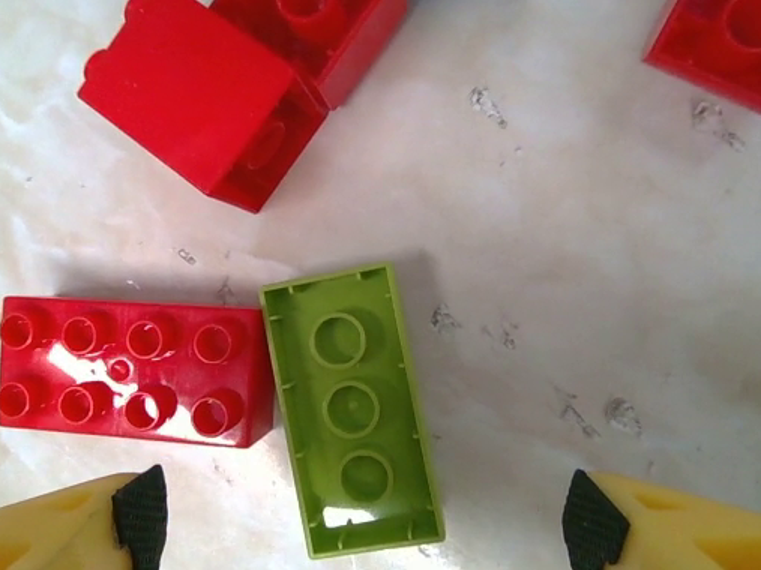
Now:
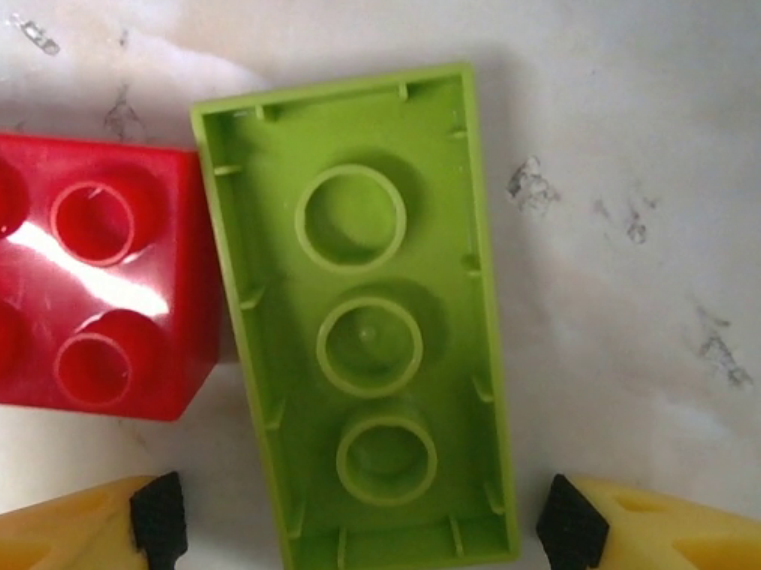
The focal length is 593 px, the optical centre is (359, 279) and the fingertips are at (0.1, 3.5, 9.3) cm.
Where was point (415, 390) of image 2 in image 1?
[377, 435]
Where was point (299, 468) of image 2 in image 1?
[316, 485]
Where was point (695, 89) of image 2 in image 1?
[529, 264]
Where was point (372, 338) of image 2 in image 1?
[354, 406]
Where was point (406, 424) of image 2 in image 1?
[373, 454]
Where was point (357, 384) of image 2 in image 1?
[345, 431]
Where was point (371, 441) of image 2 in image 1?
[356, 467]
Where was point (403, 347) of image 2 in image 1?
[369, 410]
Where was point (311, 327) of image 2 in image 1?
[320, 399]
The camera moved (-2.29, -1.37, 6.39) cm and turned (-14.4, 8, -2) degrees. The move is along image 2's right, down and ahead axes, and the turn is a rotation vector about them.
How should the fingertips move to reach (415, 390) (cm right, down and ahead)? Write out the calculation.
Match in image 1: (377, 435)
Lens distortion: small
Without the rotation = (377, 435) rotated by (14.4, -8, 2) degrees = (292, 282)
Disparity in x = 292 - 415 = -123 px
Pixels from centre = 292 - 359 = -67 px
Depth = (focal length · move right - pixels from centre · move ahead) / disparity = (593 · (-2.29) - (-67) · 6.39) / (-123) = (-1357.97 - (-428.13)) / (-123) = -929.84 / (-123) = 7.6 cm
Right of the camera = (x - centre x) · depth / focal length = (415 - 359) · 7.6 / 593 = 0.7 cm
Down from the camera = (y - centre y) · depth / focal length = (390 - 279) · 7.6 / 593 = 1.4 cm
From the fingertips = (right, down, depth) - fingertips = (0.7, 1.4, 7.6) - (0.1, 3.5, 9.3) = (0.6, -2.1, -1.7) cm
Is that point where the fingertips would close? no
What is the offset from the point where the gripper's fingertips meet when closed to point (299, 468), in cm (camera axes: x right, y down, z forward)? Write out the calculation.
Match in image 1: (316, 485)
Lens distortion: small
Without the rotation = (316, 485) rotated by (14.4, -8, 2) degrees = (231, 328)
Disparity in y = 328 - 468 = -140 px
Pixels from centre = 328 - 279 = 49 px
Depth = (focal length · move down - pixels from centre · move ahead) / disparity = (593 · (-1.37) - 49 · 6.39) / (-140) = (-812.41 - 313.11) / (-140) = -1125.52 / (-140) = 8.0 cm
Right of the camera = (x - centre x) · depth / focal length = (299 - 359) · 8.0 / 593 = -0.8 cm
Down from the camera = (y - centre y) · depth / focal length = (468 - 279) · 8.0 / 593 = 2.5 cm
From the fingertips = (right, down, depth) - fingertips = (-0.8, 2.5, 8.0) - (0.1, 3.5, 9.3) = (-0.9, -1.0, -1.3) cm
Is that point where the fingertips would close? maybe
